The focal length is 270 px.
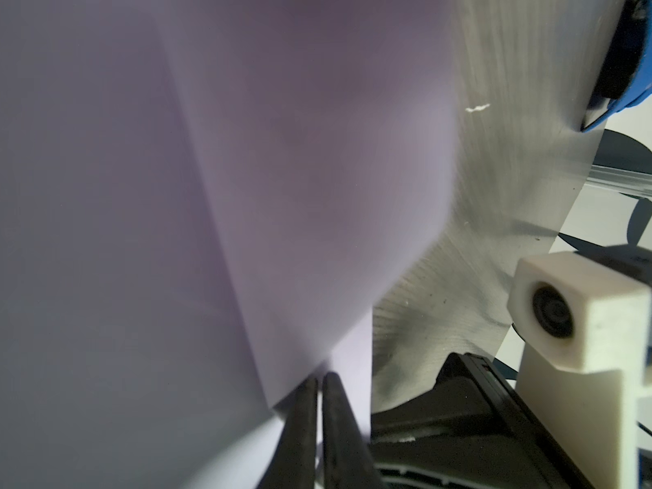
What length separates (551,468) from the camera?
0.11 meters

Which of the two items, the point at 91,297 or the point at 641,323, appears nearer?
the point at 91,297

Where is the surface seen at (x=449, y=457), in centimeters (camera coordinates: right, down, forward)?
(4.7, 7.6, 11.0)

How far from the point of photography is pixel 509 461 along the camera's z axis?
10.9cm

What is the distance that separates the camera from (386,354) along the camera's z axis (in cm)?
14.4

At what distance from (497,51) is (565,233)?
760 millimetres

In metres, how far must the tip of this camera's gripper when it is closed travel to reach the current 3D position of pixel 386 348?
0.06

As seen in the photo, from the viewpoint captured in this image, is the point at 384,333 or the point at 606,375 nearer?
the point at 606,375

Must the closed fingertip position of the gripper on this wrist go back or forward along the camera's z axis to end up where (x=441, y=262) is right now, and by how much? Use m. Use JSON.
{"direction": "forward", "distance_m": 0.054}

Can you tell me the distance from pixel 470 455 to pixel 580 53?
251mm

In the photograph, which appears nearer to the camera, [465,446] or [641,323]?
[641,323]

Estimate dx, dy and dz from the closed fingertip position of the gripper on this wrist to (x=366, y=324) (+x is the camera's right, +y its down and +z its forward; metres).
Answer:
(0.021, -0.017, 0.019)

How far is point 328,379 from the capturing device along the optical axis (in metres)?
0.09

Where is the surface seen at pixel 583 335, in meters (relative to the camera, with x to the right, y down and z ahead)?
(0.081, 0.027, 0.090)

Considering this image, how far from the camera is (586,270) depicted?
97mm

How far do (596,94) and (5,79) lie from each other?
42.7 centimetres

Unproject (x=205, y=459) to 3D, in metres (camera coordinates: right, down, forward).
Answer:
(-0.033, 0.054, 0.075)

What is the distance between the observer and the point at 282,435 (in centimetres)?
6.7

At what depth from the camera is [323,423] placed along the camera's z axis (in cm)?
7.5

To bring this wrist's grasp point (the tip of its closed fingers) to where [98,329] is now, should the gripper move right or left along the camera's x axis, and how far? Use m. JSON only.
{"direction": "left", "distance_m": 0.034}

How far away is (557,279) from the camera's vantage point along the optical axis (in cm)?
9.9

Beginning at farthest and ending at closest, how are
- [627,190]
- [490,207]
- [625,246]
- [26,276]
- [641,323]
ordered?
[627,190] > [490,207] > [625,246] > [641,323] > [26,276]

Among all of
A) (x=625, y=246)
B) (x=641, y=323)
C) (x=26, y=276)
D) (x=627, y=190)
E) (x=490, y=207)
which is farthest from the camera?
(x=627, y=190)

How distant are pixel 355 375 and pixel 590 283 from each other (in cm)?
9.1

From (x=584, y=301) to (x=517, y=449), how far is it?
2.52 inches

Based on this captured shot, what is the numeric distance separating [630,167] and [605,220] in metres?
0.11

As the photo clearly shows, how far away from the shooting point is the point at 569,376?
0.11m
